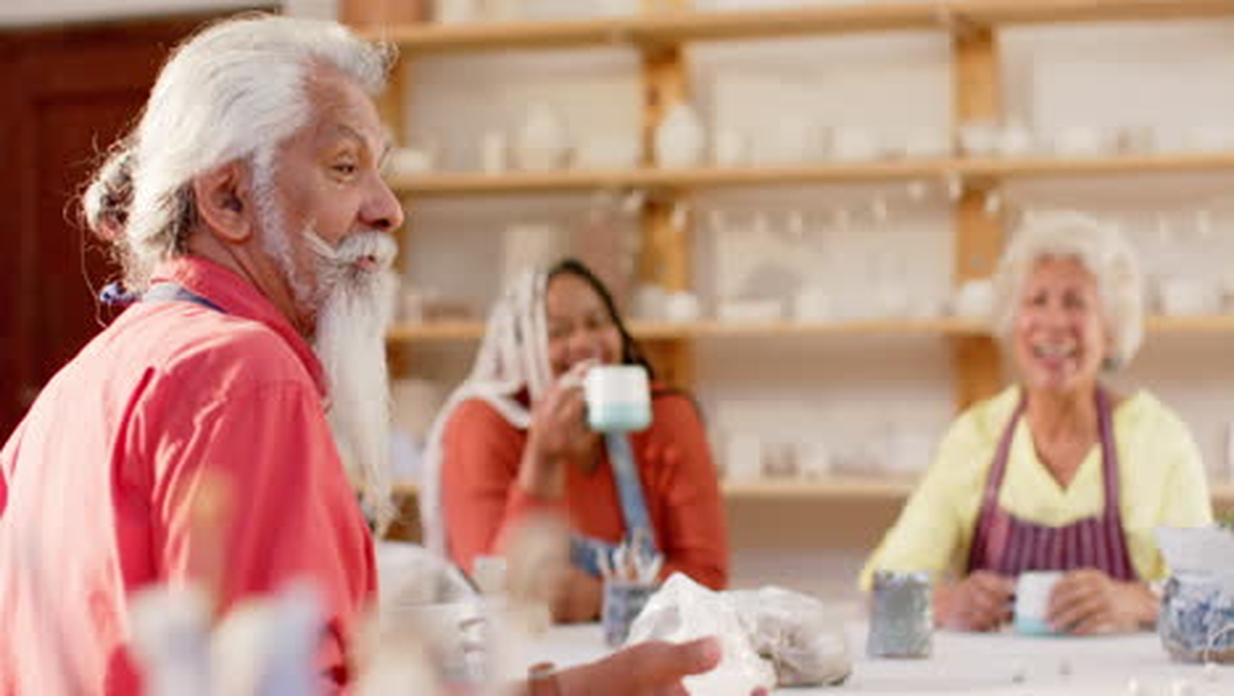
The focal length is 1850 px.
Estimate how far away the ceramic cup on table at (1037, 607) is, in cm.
242.2
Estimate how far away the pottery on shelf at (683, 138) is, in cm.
455.5
